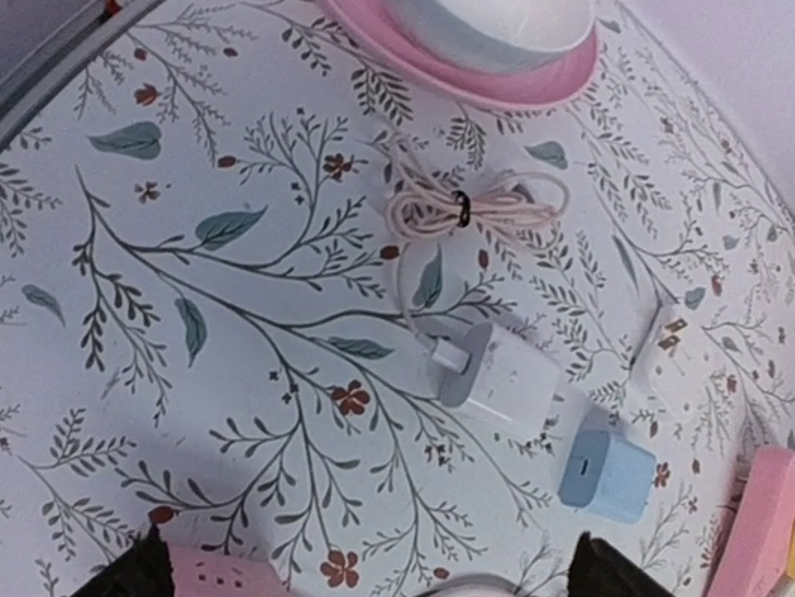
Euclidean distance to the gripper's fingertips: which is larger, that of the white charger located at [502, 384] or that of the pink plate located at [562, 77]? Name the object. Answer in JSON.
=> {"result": "pink plate"}
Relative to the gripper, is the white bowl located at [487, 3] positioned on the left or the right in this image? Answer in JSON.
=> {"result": "right"}
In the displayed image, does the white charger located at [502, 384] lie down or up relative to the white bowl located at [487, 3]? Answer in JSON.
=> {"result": "down"}
